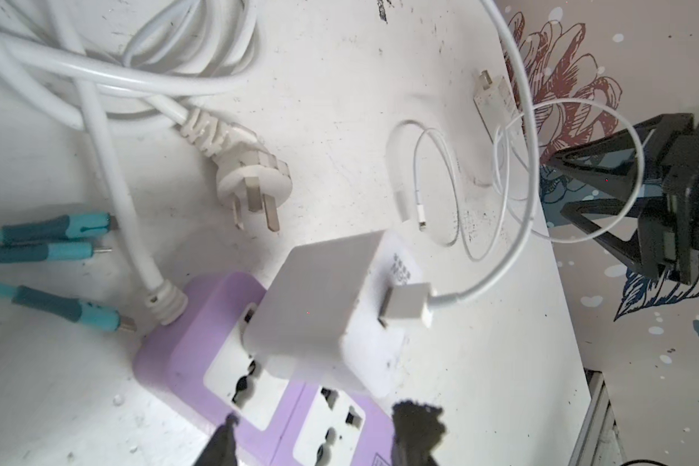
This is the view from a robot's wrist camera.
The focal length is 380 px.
Query: Suppose the white charger near column 317, row 303 and the power strip near column 210, row 297 swapped spots. In the image, which side of the white charger near column 317, row 303 would the power strip near column 210, row 297 then be on: left or right?
A. left
B. right
Result: B.
Query: Sweeping across the image from its left edge, which of the white charger near column 317, row 303 or the power strip near column 210, row 297 would the gripper draw level with first?
A. the power strip
B. the white charger
Result: A.
